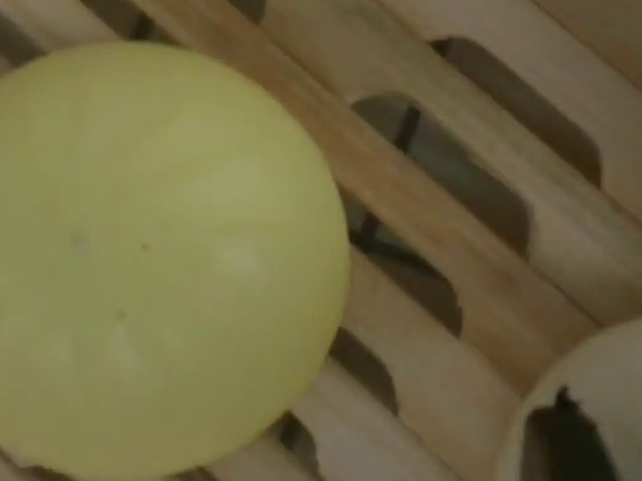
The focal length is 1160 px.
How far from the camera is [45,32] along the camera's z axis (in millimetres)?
169

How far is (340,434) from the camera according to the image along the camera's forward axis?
163 mm

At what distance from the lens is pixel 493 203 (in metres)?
0.171

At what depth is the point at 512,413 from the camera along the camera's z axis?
0.530ft

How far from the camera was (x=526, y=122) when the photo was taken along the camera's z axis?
17.0 centimetres

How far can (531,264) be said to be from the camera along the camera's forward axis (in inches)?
6.50

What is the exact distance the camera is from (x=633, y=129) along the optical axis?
16.5 centimetres

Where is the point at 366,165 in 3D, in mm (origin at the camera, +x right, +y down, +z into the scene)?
(6, -11, 167)

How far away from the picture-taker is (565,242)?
0.541 feet

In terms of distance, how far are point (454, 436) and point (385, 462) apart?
0.40 inches

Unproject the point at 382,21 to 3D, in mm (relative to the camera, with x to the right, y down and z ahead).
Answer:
(9, -32, 169)

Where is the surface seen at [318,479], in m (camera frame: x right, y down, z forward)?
(0.000, 0.033, 0.164)

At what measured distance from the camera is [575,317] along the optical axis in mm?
163
